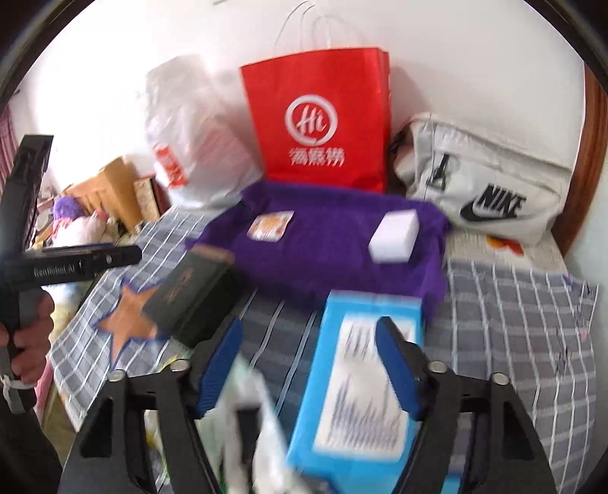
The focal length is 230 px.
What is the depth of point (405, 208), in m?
0.34
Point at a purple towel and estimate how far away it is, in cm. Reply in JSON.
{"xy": [334, 243], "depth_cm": 33.9}
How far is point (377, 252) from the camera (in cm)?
29.3
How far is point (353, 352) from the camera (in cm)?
17.2
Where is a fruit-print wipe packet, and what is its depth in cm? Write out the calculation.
Pixel: (271, 224)
Edge pixels: (248, 230), (287, 225)
Size in the image = √((287 - 248)² + (230 - 225)²) = 39 px
Actual size ≈ 6.7 cm
Depth = focal length × actual size / size in the image = 230 × 6.7 / 39 = 39.5 cm
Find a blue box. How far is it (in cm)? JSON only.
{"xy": [364, 380], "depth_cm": 15.6}
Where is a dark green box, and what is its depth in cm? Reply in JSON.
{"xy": [189, 296], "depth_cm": 22.8}
